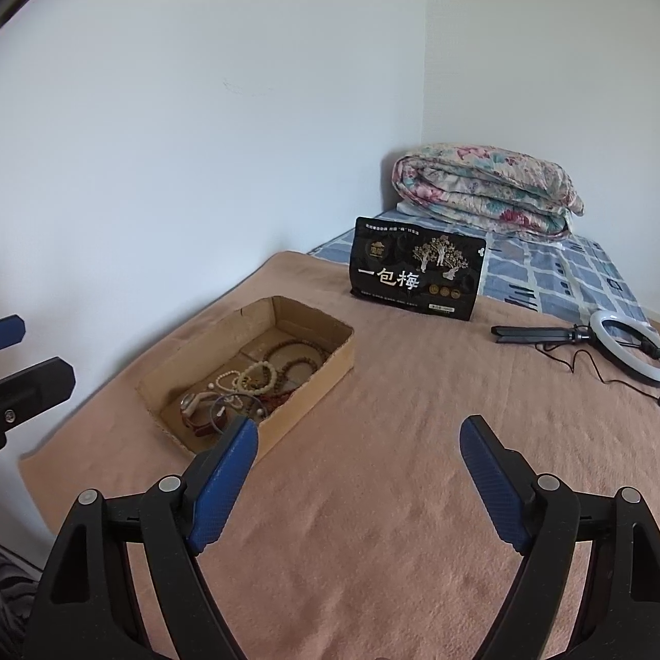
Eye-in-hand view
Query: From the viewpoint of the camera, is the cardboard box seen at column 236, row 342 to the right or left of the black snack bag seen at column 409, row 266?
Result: left
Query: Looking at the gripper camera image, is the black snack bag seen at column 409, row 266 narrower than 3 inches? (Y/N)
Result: N
